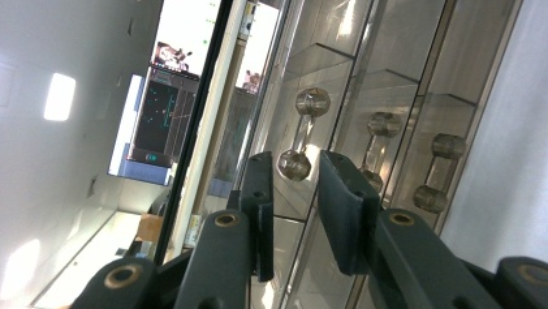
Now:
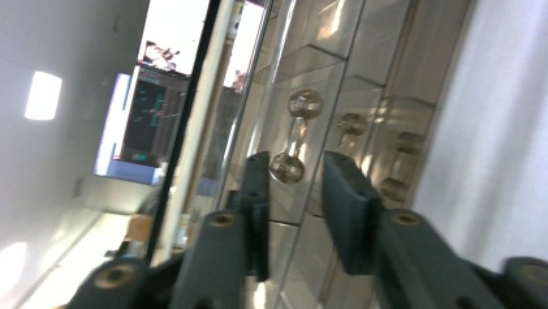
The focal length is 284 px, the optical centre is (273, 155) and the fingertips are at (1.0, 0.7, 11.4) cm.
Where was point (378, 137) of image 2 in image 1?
[412, 139]
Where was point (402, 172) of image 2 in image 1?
[440, 180]
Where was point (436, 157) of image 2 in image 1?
[479, 162]
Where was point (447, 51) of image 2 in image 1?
[492, 42]
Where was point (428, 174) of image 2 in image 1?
[470, 181]
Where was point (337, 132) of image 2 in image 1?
[366, 133]
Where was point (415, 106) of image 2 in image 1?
[455, 104]
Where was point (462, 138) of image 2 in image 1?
[511, 141]
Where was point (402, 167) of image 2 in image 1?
[439, 174]
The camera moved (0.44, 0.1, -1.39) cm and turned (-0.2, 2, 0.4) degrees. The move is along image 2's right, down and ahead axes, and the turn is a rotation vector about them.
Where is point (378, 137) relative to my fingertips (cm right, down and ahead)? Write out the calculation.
In image 1: (412, 139)
Lens distortion: small
Without the rotation = (412, 139) rotated by (0.2, -2, -0.4) degrees = (400, 137)
Parallax in x = 400 - 378 = 22 px
Pixels from centre = 400 - 273 = 127 px
Depth = (focal length * move right - pixels from centre * move ahead) / parallax = (284 * 0.44 - 127 * (-1.39)) / 22 = (124.96 - (-176.53)) / 22 = 301.49 / 22 = 13.7 cm
Right of the camera = (x - centre x) * depth / focal length = (378 - 273) * 13.7 / 284 = 5.1 cm
Down from the camera = (y - centre y) * depth / focal length = (137 - 155) * 13.7 / 284 = -0.9 cm
Offset = (right, down, depth) - fingertips = (5.1, -0.9, 13.7) - (1.0, 0.7, 11.4) = (4.1, -1.6, 2.3) cm
Would the fingertips close on that exact spot? no
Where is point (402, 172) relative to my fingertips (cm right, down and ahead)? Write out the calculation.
In image 1: (440, 180)
Lens distortion: small
Without the rotation = (440, 180) rotated by (0.2, -2, -0.4) degrees = (427, 177)
Parallax in x = 427 - 402 = 25 px
Pixels from centre = 427 - 273 = 154 px
Depth = (focal length * move right - pixels from centre * move ahead) / parallax = (284 * 0.44 - 154 * (-1.39)) / 25 = (124.96 - (-214.06)) / 25 = 339.02 / 25 = 13.6 cm
Right of the camera = (x - centre x) * depth / focal length = (402 - 273) * 13.6 / 284 = 6.2 cm
Down from the camera = (y - centre y) * depth / focal length = (172 - 155) * 13.6 / 284 = 0.8 cm
Offset = (right, down, depth) - fingertips = (6.2, 0.8, 13.6) - (1.0, 0.7, 11.4) = (5.2, 0.1, 2.2) cm
Would the fingertips close on that exact spot? no
